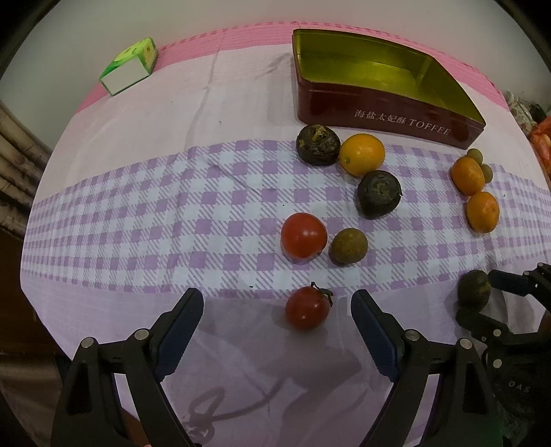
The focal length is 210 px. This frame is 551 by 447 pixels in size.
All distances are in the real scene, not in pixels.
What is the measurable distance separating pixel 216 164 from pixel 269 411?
0.21 m

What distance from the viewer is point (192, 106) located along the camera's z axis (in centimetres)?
21.3

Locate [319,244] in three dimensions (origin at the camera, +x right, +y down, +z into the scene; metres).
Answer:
(0.028, 0.008, 0.135)

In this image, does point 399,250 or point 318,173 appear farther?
point 318,173

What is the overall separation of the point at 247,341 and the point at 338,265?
0.283ft

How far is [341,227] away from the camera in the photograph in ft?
0.52

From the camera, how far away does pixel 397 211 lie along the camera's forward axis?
15.9cm

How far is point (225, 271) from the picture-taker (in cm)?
15.2

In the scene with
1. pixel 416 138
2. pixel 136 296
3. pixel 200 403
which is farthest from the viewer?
pixel 416 138

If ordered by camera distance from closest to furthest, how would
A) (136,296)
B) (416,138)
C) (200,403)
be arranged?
(200,403) < (136,296) < (416,138)

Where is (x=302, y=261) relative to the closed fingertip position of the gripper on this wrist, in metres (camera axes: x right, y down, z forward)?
(0.019, -0.014, 0.021)

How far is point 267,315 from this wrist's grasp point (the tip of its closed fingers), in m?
0.03

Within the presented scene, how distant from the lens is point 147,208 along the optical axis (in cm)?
17.4

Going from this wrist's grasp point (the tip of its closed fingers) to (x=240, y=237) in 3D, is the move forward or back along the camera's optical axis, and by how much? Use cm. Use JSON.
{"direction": "forward", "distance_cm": 2.9}

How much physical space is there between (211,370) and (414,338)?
0.14 m

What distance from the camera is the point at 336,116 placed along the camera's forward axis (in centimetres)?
17.4

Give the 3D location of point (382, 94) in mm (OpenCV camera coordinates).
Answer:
(94, -122, 141)

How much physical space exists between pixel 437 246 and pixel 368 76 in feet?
0.81

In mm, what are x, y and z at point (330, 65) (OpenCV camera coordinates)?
(79, -243, 228)

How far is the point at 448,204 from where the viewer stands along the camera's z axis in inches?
6.16

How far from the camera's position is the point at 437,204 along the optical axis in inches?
6.21

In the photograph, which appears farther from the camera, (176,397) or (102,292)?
(102,292)

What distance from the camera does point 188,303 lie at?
9.1cm

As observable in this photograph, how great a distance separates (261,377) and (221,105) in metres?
0.27

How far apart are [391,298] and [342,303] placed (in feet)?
0.13

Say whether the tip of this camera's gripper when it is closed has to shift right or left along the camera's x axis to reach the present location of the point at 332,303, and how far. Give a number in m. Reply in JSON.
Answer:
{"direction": "right", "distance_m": 0.039}

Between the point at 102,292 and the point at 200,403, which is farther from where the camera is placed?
the point at 102,292
